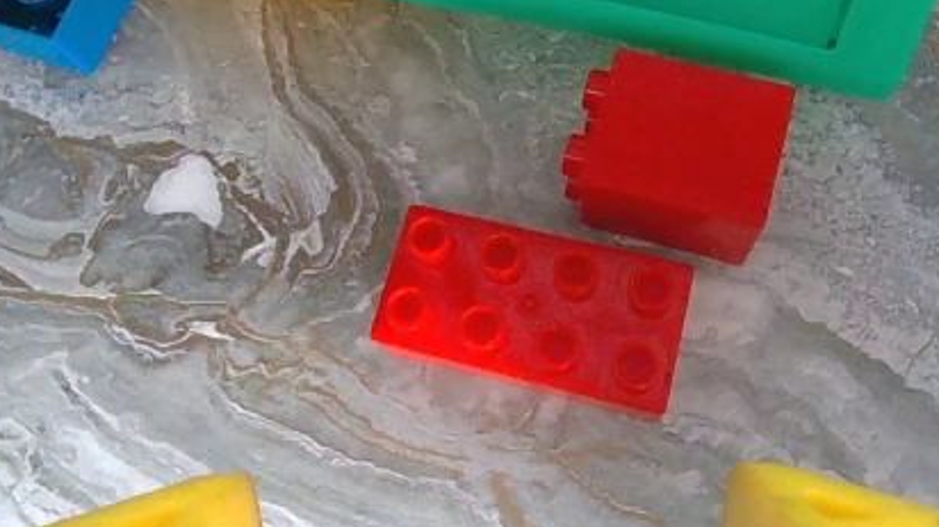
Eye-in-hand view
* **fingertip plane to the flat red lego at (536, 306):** 8.7 cm
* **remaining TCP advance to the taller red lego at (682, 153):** 9.7 cm
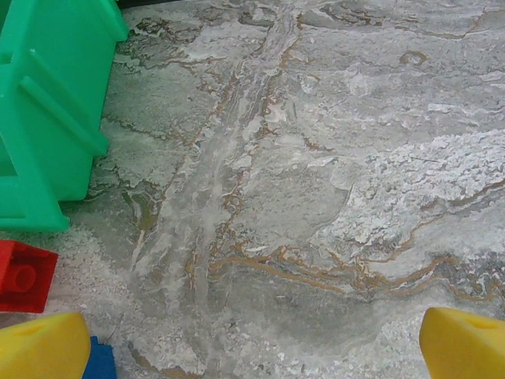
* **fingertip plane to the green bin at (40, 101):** 8.2 cm
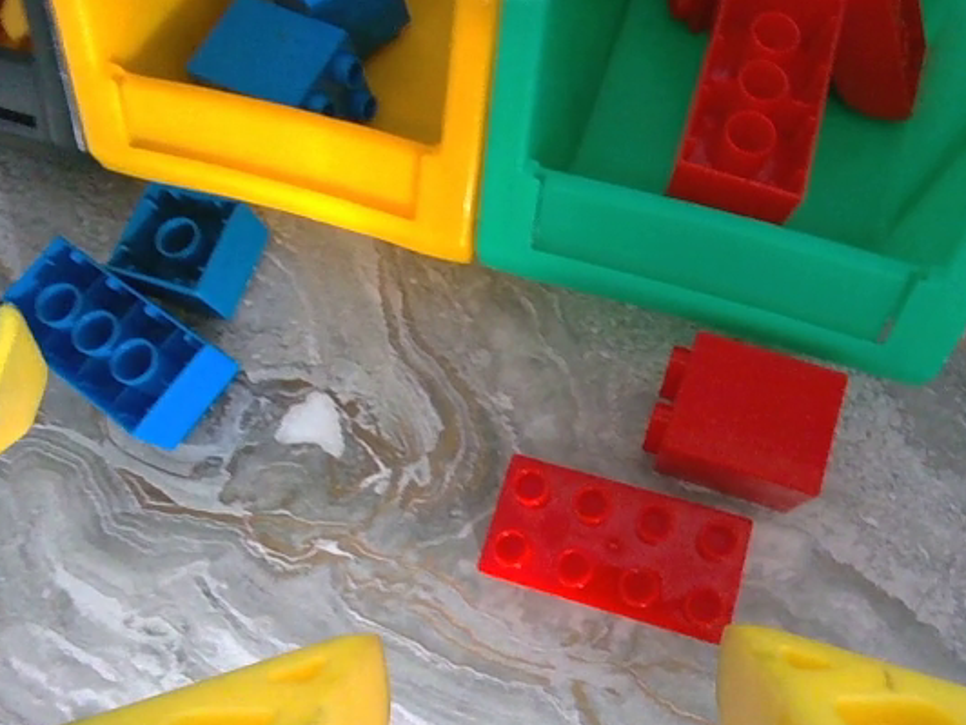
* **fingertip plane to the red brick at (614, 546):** 7.3 cm
